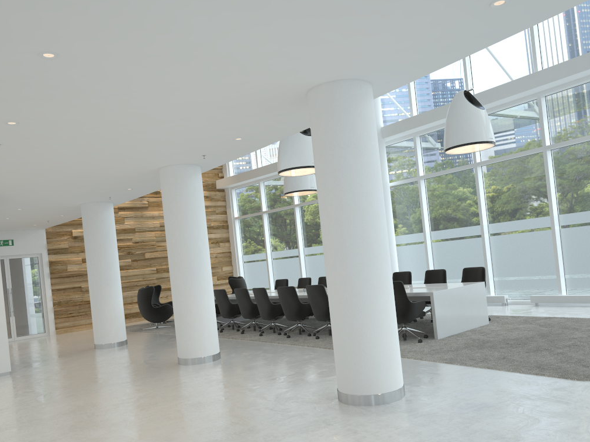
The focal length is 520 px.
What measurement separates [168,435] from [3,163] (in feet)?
14.6

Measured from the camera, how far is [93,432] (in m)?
4.84

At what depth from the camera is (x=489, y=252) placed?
11657 millimetres

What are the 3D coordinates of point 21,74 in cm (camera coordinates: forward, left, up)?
(413, 212, 114)

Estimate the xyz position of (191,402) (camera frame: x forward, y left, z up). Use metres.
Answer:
(5.58, 1.14, -2.00)

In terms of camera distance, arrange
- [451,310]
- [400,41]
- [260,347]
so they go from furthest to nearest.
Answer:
1. [260,347]
2. [451,310]
3. [400,41]

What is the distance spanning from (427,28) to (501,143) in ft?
26.7

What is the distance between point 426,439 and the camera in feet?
12.4

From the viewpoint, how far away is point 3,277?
47.2 feet

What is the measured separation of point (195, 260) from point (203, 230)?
0.51 m

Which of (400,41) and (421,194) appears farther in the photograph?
(421,194)

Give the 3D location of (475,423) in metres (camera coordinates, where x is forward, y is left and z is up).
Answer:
(4.03, -1.44, -1.61)

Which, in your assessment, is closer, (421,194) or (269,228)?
(421,194)

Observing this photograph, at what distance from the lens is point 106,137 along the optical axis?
6.15 meters

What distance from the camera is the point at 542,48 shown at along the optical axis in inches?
420

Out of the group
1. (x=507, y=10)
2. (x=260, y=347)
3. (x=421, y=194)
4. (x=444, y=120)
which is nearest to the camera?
(x=507, y=10)

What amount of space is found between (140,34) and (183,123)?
2.27 meters

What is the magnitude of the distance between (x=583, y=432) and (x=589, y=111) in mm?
8087

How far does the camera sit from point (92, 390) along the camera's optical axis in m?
6.71

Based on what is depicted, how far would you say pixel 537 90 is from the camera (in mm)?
10421

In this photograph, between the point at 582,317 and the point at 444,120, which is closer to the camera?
the point at 582,317

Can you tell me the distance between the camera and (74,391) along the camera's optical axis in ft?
22.3

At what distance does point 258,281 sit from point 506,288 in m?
9.05
